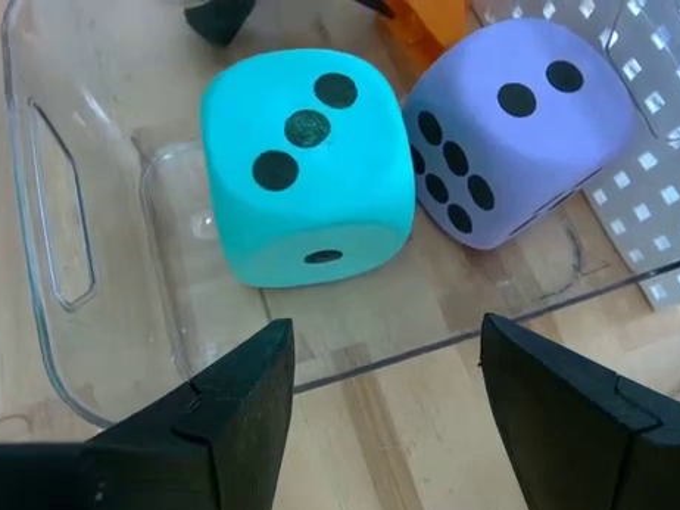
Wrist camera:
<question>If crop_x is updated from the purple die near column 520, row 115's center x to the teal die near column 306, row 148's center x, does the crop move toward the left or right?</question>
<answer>Left.</answer>
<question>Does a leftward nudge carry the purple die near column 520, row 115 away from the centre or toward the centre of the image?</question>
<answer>Toward the centre.</answer>
